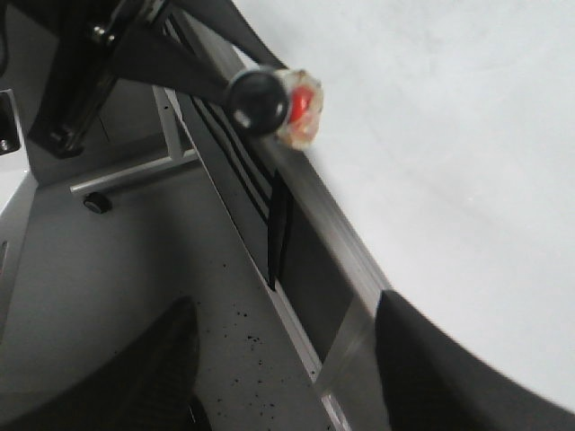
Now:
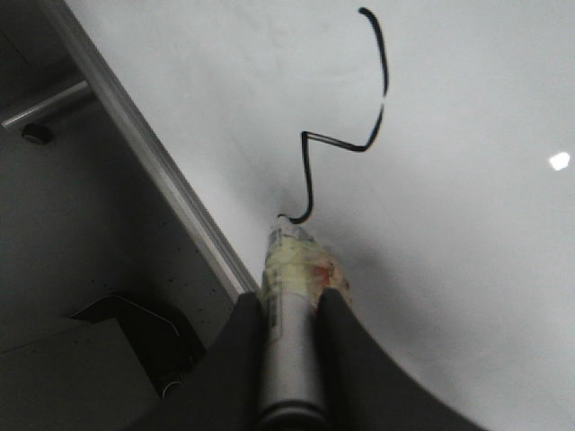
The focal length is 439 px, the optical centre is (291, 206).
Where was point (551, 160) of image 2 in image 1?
out of view
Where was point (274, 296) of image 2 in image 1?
moved
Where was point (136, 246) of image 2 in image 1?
hidden
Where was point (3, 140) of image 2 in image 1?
[66, 203]
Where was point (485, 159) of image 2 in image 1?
out of view
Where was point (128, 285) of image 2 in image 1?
hidden
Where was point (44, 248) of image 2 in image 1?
[76, 310]
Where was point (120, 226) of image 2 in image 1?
[155, 300]
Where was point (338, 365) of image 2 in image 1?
on the gripper
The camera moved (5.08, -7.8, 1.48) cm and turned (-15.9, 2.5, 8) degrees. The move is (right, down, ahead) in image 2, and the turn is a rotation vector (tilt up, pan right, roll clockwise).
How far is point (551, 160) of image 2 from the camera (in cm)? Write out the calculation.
Match in image 1: out of view, so can't triangulate
Depth by eye: about 14.2 cm
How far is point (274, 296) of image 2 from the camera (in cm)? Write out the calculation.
Match in image 1: it moved, so can't triangulate
Depth by eye: about 10.9 cm
